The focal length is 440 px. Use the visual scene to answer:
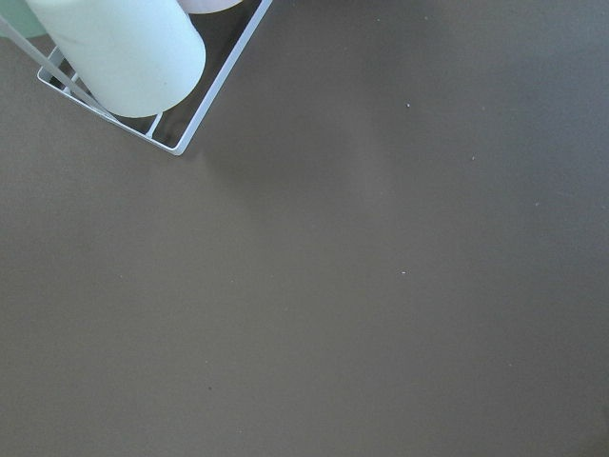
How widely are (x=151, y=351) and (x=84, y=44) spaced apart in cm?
21.6

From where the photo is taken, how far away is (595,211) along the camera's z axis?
0.339m

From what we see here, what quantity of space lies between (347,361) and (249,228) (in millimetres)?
125

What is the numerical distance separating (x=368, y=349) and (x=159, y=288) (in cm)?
16.5

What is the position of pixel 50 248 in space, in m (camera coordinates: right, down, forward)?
(-0.197, 0.013, 0.343)

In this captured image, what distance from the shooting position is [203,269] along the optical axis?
339mm

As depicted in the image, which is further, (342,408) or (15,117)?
(15,117)

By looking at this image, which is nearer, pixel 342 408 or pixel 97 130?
pixel 342 408

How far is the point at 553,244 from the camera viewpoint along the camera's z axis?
0.337 meters

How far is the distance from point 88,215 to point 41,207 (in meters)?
0.039

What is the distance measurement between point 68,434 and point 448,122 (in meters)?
0.373

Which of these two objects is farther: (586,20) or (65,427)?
(586,20)

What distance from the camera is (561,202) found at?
34.1 cm

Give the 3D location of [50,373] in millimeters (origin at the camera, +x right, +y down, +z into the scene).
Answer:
(-190, 107, 330)

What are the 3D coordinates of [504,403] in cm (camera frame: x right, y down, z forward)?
(14.5, 12.5, 32.1)

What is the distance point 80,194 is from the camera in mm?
349

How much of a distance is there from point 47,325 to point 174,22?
244 millimetres

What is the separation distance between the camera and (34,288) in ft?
1.113

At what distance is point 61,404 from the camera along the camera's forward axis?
12.87 inches

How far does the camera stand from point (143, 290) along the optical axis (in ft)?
1.108

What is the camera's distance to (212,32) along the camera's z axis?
1.187 feet
